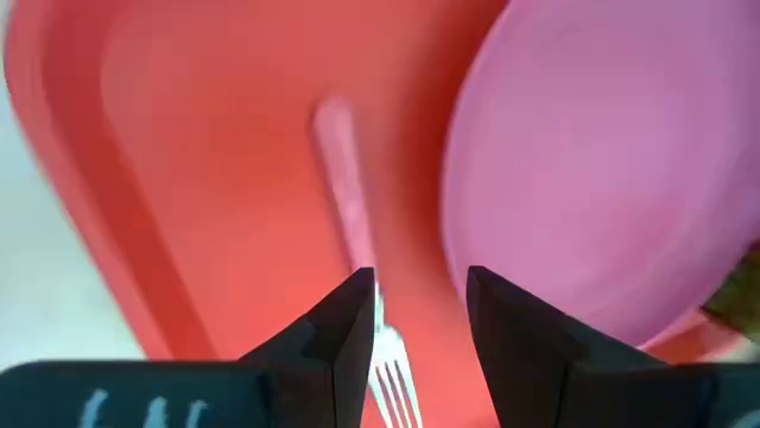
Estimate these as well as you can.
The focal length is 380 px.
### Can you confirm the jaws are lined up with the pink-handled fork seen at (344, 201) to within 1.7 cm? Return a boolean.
False

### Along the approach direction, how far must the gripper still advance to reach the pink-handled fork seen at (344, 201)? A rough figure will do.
Roughly 9 cm

